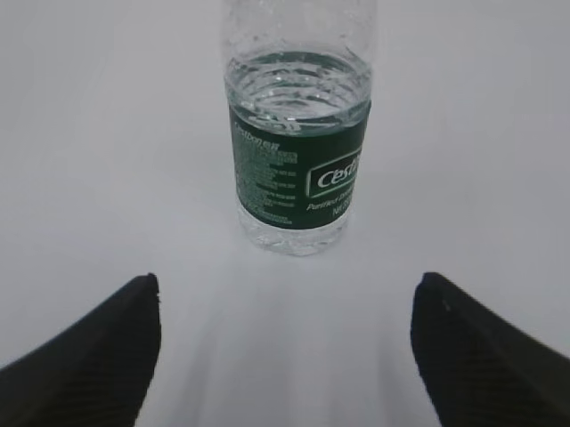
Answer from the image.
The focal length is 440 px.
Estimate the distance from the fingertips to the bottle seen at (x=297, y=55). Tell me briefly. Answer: About 8.6 cm from the bottle seen at (x=297, y=55).
